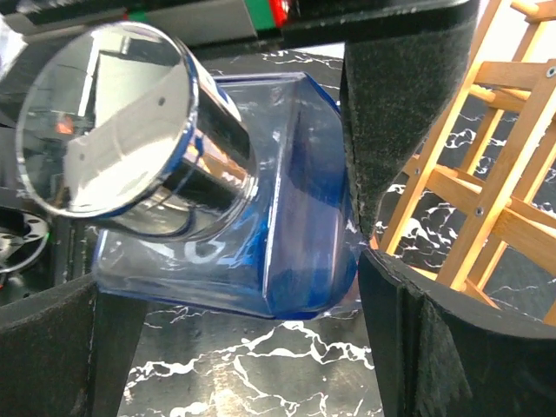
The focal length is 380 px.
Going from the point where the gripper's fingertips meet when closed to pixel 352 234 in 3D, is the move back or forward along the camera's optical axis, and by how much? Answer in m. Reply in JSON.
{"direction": "back", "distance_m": 0.022}

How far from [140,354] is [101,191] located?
0.290 metres

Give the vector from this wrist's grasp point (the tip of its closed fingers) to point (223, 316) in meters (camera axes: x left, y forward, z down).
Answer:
(0.041, 0.193, 0.079)

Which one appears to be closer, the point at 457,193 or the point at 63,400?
the point at 63,400

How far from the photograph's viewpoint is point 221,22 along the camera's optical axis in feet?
0.220

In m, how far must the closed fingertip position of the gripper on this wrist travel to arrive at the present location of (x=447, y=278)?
0.201

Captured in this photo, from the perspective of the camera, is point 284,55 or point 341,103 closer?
point 341,103

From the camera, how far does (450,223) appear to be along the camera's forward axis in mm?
477

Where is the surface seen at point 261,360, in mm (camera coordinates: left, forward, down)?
(15, 337, 136)

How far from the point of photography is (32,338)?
70mm

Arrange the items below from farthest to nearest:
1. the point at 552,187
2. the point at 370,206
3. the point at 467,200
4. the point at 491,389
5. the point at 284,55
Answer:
the point at 552,187 > the point at 284,55 > the point at 467,200 > the point at 370,206 > the point at 491,389

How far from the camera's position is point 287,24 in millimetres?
66

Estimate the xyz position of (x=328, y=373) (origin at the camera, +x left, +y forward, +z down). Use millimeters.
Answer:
(-48, 352, 155)

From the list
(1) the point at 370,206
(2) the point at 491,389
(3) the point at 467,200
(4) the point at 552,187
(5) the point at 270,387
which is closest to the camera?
(2) the point at 491,389

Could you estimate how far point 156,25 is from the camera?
69 millimetres

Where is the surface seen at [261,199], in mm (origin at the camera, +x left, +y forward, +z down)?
(4, 87, -2)

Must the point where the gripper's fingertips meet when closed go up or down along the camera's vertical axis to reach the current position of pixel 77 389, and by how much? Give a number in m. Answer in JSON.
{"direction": "down", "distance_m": 0.024}

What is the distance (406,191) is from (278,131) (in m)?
0.318

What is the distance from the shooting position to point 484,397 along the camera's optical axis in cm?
6.6

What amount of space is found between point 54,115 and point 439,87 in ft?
0.229

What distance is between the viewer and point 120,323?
0.371 feet

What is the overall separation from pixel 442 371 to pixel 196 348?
279 millimetres

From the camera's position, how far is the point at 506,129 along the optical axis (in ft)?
1.952

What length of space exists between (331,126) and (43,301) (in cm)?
8.9

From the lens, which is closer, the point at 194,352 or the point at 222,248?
the point at 222,248

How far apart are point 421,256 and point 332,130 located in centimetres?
37.1

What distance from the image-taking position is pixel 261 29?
0.068m
